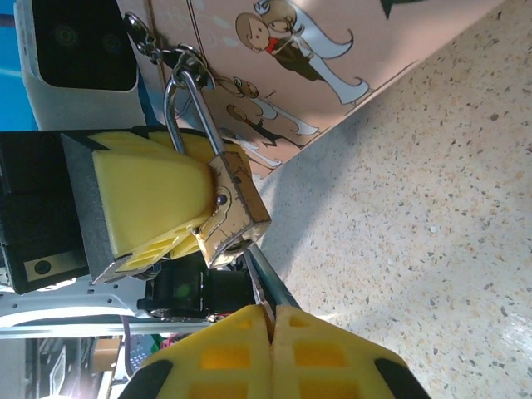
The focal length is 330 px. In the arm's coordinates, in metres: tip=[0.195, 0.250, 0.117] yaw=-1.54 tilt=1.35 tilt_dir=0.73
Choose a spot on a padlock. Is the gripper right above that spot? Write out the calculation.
Padlock: at (234, 209)
Going straight down, the gripper lands: right of the picture
Offset right in the picture ≈ 0.009 m (as if seen from straight overhead; perspective puts the point's pixel left of the landing spot)
Offset up in the picture ≈ 0.030 m
Picture right, in the arm's axes = (cos(yaw), sin(yaw)) = (cos(-1.54), sin(-1.54)) = (0.031, -1.000)
Picture up, in the arm's axes = (-sin(yaw), cos(yaw)) = (1.000, 0.031)
Move = offset right · picture right + offset up · picture up = 0.009 · (0.031, -1.000) + 0.030 · (1.000, 0.031) = (0.030, -0.008) m
Target = tip + move = (0.195, 0.250) + (0.030, -0.008) = (0.225, 0.242) m
Length of the move = √(0.030² + (-0.008)²) = 0.031 m
Lined up (within 0.02 m)? 0.031 ≥ 0.02, so no
